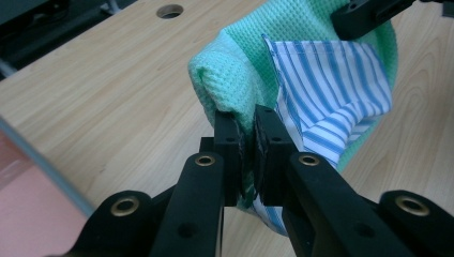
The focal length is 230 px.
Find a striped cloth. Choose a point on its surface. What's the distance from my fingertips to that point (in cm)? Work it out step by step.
Where the fingertips would meet: at (247, 132), depth: about 11.2 cm
Striped cloth: at (333, 101), depth: about 13.2 cm
Forward = object depth - fingertip depth = 13.2 - 11.2 = 2.0 cm
Right of the fingertips: about 5.1 cm
Down from the fingertips: about -1.8 cm
Distance = sqrt(forward^2 + right^2 + down^2) = sqrt(2.0^2 + 5.1^2 + (-1.8)^2) = 5.8 cm
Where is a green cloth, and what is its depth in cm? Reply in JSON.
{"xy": [232, 75], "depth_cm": 9.8}
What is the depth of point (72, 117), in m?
0.29
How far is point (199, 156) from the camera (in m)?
0.07
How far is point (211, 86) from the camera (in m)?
0.10
